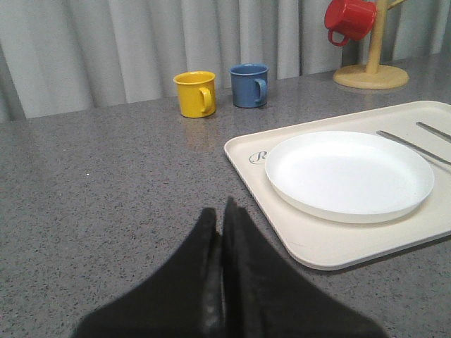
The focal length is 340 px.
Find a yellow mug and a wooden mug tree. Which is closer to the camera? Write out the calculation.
Yellow mug: at (194, 84), depth ~ 59.9 cm
Wooden mug tree: at (375, 75), depth ~ 73.8 cm
Compare the depths: 59.9 < 73.8
Closer to the camera: yellow mug
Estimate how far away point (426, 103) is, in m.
0.582
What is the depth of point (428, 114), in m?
0.566
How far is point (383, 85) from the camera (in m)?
0.693
